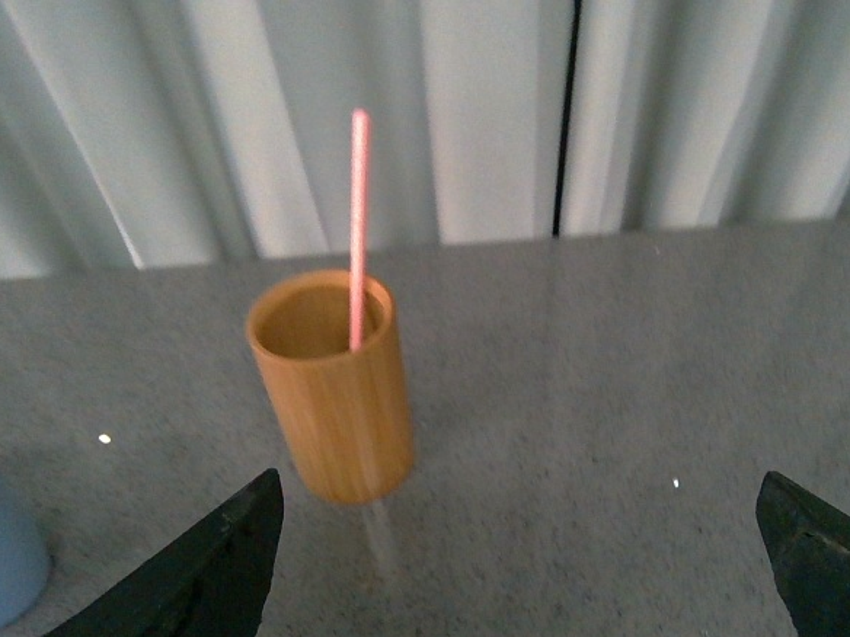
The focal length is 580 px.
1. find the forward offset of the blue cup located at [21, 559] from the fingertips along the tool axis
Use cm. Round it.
14
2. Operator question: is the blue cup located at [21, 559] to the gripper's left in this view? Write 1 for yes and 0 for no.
1
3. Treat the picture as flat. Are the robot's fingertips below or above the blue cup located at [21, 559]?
above
